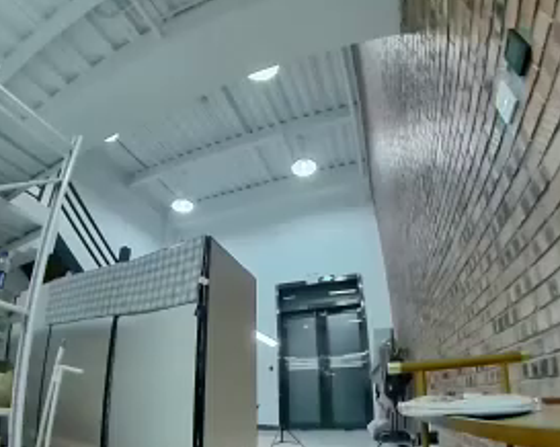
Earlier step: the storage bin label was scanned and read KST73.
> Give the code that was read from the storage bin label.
KST73
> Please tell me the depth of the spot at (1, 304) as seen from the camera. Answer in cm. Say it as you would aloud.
eighty-nine centimetres
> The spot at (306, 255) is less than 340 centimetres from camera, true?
no
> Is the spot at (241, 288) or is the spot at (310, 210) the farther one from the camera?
the spot at (310, 210)
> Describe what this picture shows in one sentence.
A low, tilted view of a high-ceilinged indoor space with a brick wall on the right, dark double doors at the back, a large partition or cabinet on the left, and a chair by a table edge at the lower right.
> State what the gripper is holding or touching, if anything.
No gripper is visible in the picture, and nothing is seen being held or touched.
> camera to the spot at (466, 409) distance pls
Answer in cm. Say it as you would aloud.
forty-four centimetres
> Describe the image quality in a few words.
Indoor lighting, slightly soft and grainy
